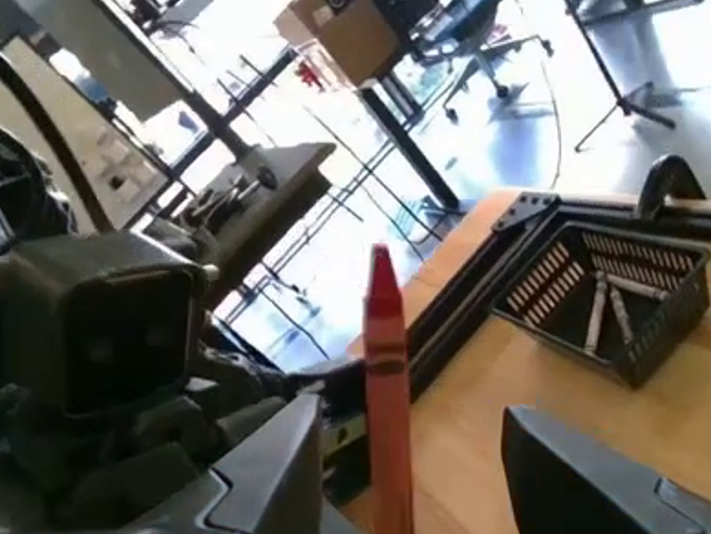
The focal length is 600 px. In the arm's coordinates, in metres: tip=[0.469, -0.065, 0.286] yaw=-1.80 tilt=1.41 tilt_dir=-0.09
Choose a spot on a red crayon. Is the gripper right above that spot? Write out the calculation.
Red crayon: at (386, 353)
Going straight down, the gripper lands: below the picture
Gap right in the picture ≈ -0.001 m
Gap up in the picture ≈ 0.011 m
Picture right, in the arm's axes = (cos(yaw), sin(yaw)) = (cos(-1.80), sin(-1.80)) = (-0.227, -0.974)
Picture up, in the arm's axes = (-sin(yaw), cos(yaw)) = (0.974, -0.227)
Move = gap right × picture right + gap up × picture up = -0.001 × (-0.227, -0.974) + 0.011 × (0.974, -0.227) = (0.011, -0.002) m
Target = tip + move = (0.469, -0.065) + (0.011, -0.002) = (0.480, -0.067) m
Length of the move = √(0.011² + (-0.002)²) = 0.011 m
Lined up (within 0.02 m)? 0.011 < 0.02, so yes
